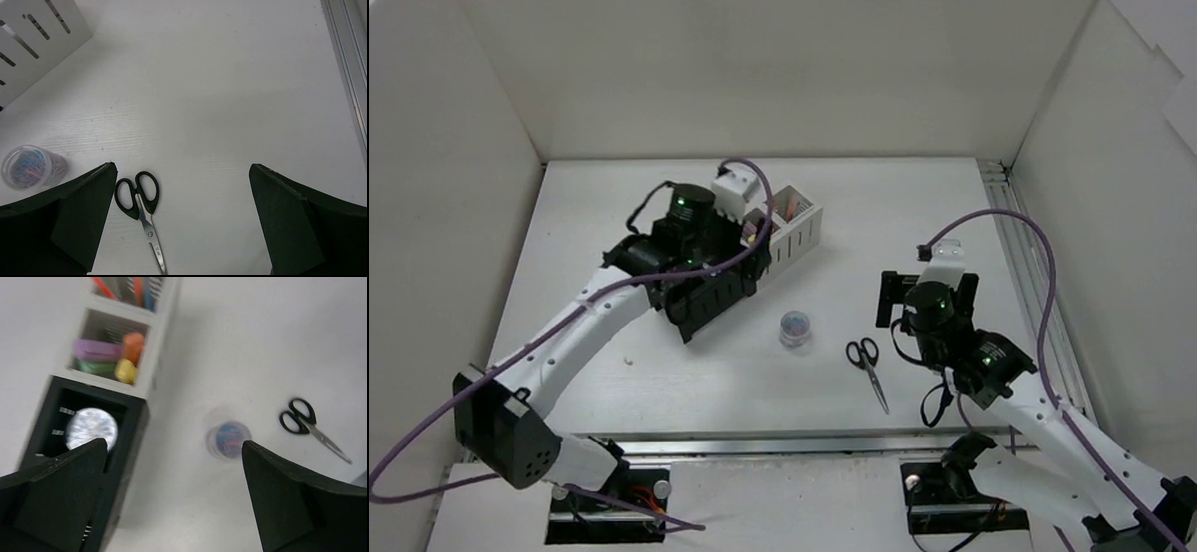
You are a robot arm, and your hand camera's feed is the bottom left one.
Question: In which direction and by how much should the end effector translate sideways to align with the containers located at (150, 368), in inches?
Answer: Seen from the wrist camera, the containers located at (150, 368) is offset from the fingertips by 1.2 inches to the left.

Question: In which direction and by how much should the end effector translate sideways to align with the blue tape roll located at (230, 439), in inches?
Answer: Seen from the wrist camera, the blue tape roll located at (230, 439) is offset from the fingertips by 3.2 inches to the right.

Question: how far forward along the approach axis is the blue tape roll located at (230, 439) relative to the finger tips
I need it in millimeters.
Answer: The blue tape roll located at (230, 439) lies ahead of the gripper tips, along the gripper axis, by 109 millimeters.

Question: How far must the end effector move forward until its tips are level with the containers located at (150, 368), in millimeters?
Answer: The remaining forward travel before the fingers are even with the containers located at (150, 368) is 123 millimeters.

